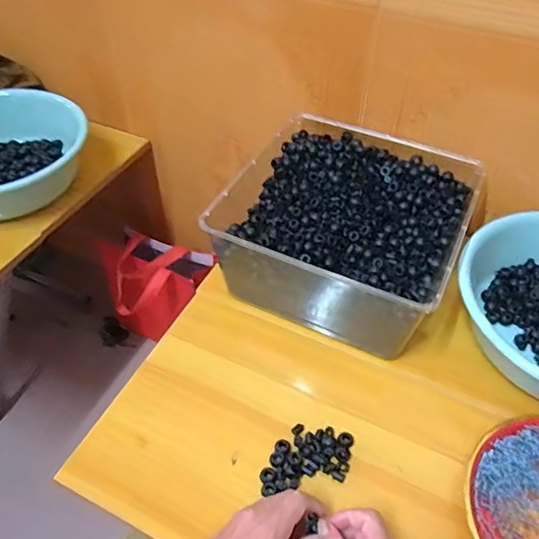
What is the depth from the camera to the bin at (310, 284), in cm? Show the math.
Opposite edges: (207, 206), (440, 302)
True size parallel to the image plane ~ 35.8 cm
Size in pixels = sqrt((440 - 207)**2 + (302 - 206)**2) = 252 px
Focal length ~ 510 px
Depth = focal length * true size / size in pixels = 510 * 35.8 / 252 = 72.5 cm
